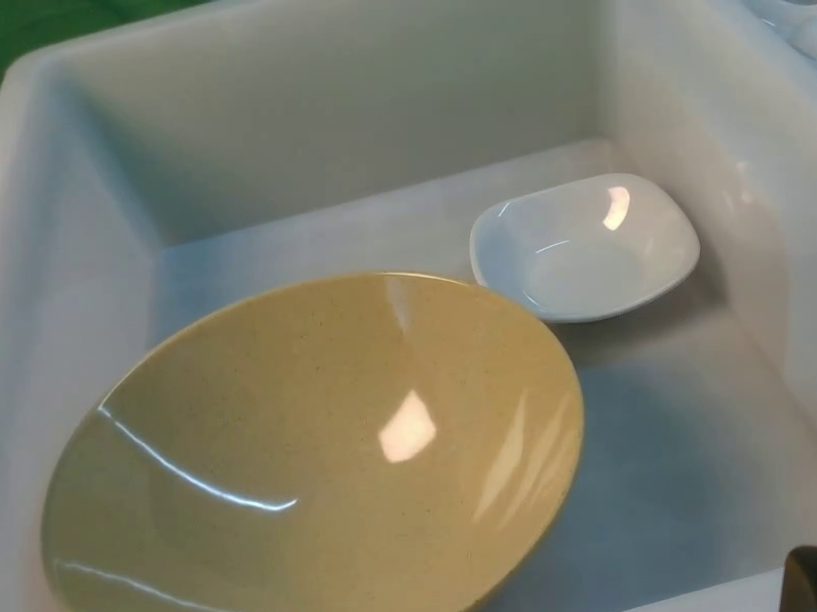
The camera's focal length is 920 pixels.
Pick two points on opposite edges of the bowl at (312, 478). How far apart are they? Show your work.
Real size ≈ 22.4 cm
Opposite edges: (54, 593), (574, 370)
Size in the image = √((574 − 54)² + (593 − 370)²) = 566 px
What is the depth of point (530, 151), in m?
0.69
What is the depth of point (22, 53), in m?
0.67
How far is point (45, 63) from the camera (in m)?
0.59
